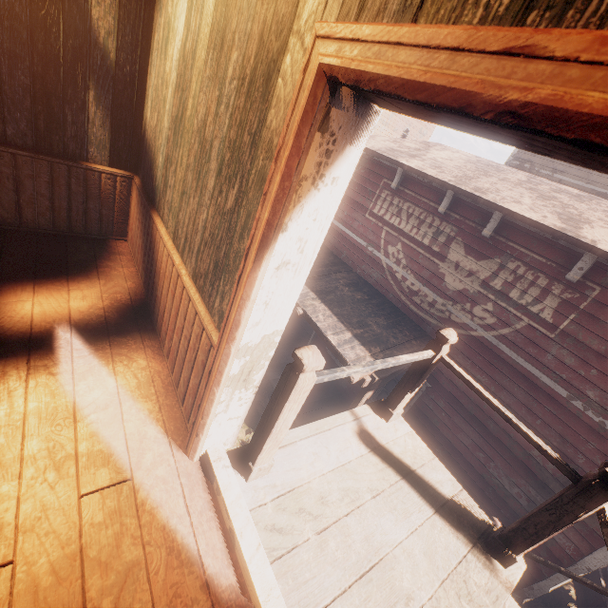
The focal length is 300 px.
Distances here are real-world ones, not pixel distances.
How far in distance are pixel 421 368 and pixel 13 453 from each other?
2.98m

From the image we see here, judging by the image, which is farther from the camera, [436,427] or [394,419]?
[436,427]

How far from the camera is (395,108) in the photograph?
1025 mm

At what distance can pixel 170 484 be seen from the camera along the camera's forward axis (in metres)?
1.84

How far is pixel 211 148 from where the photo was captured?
1.86m

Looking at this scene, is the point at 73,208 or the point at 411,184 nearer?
the point at 73,208

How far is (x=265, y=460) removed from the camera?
212cm

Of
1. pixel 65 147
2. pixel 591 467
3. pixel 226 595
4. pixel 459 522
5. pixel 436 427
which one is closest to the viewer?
pixel 226 595

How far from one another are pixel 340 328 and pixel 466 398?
9.70ft

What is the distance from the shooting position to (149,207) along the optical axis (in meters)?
2.97

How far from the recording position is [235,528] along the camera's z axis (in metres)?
1.70

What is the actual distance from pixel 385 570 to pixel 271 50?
9.96ft

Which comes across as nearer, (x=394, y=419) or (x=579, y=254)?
(x=394, y=419)

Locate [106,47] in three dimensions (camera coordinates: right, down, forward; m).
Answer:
(-1.85, -2.40, 2.86)

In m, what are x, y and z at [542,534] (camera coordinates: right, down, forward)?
(1.70, 1.64, 2.16)

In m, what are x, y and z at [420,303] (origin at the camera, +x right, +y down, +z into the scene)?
(2.69, -0.01, 7.03)

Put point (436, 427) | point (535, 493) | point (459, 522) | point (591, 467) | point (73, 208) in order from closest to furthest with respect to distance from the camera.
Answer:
1. point (459, 522)
2. point (73, 208)
3. point (591, 467)
4. point (535, 493)
5. point (436, 427)

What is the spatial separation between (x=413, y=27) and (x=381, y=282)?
7374mm

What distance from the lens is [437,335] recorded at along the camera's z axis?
275 centimetres

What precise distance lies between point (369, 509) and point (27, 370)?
8.70 feet

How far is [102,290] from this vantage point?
3.02 meters

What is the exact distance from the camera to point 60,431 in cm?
185

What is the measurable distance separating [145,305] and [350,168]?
2.62 meters
